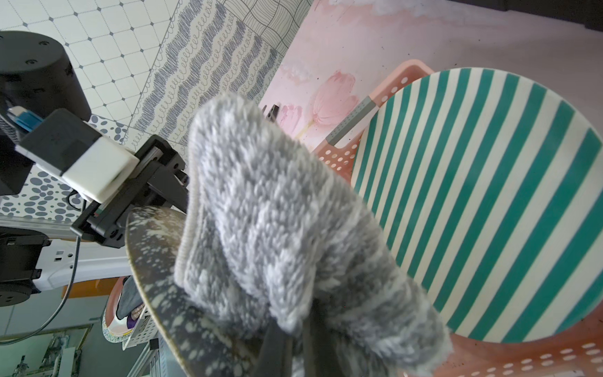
Which is nearer in depth, the spot at pixel (474, 233) or the spot at pixel (208, 122)?

The spot at pixel (208, 122).

Depth comparison between the spot at pixel (392, 46) and the spot at pixel (426, 95): which is farther?

The spot at pixel (392, 46).

The spot at pixel (463, 337) is less than 20 centimetres from camera, true? Write 1 for yes and 0 for no.

0

In this picture, how far from the camera is the spot at pixel (477, 360)?

25 centimetres.

Give me the range from the camera to the spot at pixel (477, 281).

23 centimetres.

